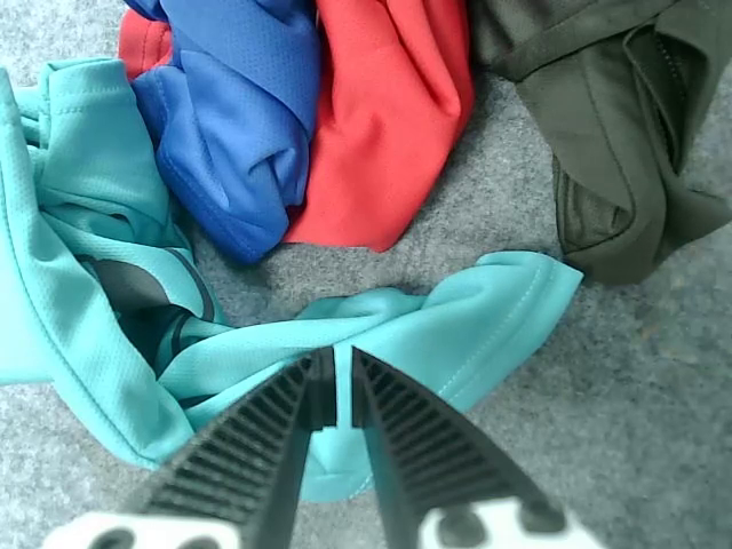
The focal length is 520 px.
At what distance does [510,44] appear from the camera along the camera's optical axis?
19.0 cm

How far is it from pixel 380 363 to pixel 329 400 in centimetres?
1.5

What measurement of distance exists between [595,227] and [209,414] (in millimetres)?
151

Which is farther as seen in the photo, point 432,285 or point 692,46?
point 432,285

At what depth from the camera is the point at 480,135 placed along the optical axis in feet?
0.718

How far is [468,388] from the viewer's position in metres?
0.185

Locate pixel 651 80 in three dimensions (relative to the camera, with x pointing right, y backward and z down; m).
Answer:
(0.097, -0.174, -0.065)

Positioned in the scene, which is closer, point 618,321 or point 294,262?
point 618,321

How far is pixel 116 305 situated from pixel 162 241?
0.140ft

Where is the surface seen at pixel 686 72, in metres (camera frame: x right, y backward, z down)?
(0.107, -0.170, -0.067)

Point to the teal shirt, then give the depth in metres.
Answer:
[378,332], 0.172 metres

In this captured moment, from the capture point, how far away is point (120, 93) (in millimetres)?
201

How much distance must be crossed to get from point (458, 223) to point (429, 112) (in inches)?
2.30

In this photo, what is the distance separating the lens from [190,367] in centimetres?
18.7

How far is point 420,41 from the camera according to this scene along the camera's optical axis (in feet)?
0.552

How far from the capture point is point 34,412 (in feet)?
0.775

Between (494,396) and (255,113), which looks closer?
(255,113)

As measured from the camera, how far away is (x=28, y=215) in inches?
5.94
